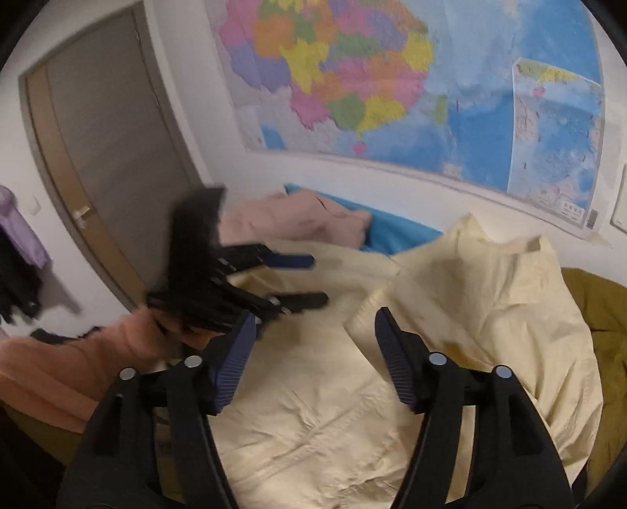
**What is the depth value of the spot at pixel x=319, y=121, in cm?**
About 48.2 centimetres from the camera.

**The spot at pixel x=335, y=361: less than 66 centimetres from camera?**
Yes

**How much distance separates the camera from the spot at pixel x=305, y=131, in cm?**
I'd say 54.1 centimetres.

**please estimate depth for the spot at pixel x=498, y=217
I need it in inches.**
Around 11.6 inches.

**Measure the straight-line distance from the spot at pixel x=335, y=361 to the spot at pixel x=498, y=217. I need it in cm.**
Approximately 35.0 centimetres.

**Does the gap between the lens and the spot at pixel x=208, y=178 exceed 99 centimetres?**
Yes

